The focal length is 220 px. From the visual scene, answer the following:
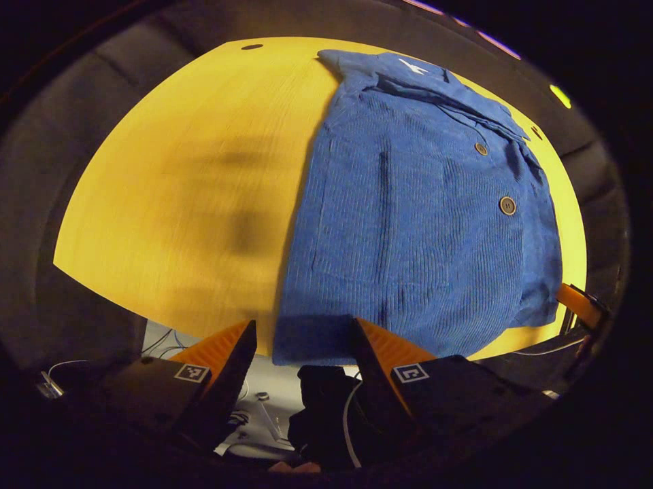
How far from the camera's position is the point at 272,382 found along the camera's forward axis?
2.825 ft

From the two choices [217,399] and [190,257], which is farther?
[190,257]

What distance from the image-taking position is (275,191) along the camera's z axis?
0.601ft

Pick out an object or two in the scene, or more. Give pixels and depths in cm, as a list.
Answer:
- blue jacket [417, 210]: 18.0 cm

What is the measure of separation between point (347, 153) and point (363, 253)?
110mm

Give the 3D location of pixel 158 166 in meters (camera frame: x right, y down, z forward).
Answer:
(-0.197, -0.110, 0.185)

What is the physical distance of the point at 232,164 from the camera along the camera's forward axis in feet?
0.618

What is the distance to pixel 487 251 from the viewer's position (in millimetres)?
171

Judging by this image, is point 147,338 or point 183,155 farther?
point 147,338

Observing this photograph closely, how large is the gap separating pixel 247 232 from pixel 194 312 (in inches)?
3.69

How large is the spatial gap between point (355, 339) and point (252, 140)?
0.231 meters

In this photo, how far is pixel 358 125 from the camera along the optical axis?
0.201m

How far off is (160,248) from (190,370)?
154 mm

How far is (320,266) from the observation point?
0.165 metres

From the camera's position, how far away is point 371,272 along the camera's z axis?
0.544 ft

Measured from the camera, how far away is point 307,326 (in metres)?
0.153

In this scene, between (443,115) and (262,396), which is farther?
(262,396)

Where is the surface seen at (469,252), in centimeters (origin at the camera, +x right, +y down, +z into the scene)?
(13.5, 0.8, 17.2)
